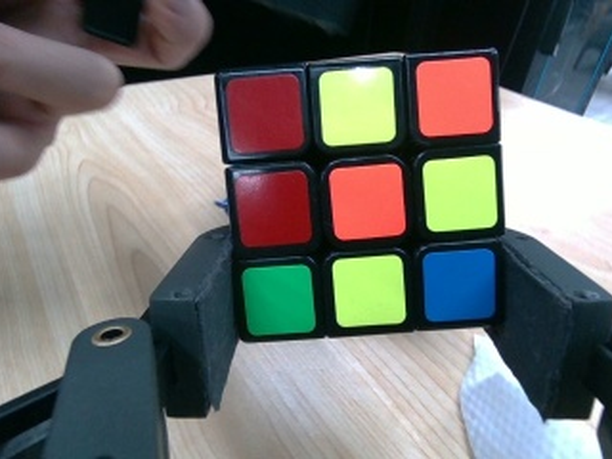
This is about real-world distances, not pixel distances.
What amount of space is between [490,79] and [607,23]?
1.972 meters

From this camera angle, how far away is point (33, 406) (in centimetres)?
6.3

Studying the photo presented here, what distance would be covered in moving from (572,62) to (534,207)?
1.654 metres

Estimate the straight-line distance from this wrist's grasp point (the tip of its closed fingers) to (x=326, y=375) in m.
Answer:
0.082

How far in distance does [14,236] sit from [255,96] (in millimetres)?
212

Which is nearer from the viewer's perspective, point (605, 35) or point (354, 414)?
point (354, 414)

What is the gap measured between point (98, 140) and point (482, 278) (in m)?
0.326

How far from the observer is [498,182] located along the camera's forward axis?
88 millimetres

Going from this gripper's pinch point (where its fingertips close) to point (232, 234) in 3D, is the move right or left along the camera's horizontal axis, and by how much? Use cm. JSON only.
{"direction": "left", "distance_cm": 3.1}

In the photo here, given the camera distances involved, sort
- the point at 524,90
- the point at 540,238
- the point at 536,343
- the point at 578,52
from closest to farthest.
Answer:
the point at 536,343, the point at 540,238, the point at 524,90, the point at 578,52

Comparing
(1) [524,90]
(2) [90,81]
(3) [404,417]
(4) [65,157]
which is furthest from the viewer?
(1) [524,90]

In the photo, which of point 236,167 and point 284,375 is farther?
point 284,375

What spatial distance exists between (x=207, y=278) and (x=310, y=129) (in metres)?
0.038

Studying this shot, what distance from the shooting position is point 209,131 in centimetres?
35.6

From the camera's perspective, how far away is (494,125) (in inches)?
3.42

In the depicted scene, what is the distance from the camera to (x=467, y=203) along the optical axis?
0.089 meters

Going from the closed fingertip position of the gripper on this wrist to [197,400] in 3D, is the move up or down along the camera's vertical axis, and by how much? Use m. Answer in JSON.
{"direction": "down", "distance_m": 0.023}

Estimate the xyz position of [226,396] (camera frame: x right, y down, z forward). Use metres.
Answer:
(-0.031, 0.065, 0.163)

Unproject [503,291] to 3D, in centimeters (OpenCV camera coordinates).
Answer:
(4.4, 1.4, 8.9)

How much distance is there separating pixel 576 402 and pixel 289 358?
0.404 ft

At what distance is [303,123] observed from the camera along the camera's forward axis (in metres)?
0.089

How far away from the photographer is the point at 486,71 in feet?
0.279

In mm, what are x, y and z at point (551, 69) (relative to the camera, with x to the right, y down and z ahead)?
(893, -580, 1453)

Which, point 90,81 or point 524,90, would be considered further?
point 524,90

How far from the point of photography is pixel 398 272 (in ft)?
0.298

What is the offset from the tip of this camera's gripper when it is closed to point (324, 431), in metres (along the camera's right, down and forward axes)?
(-0.008, 0.068, 0.042)

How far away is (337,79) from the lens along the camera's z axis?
87mm
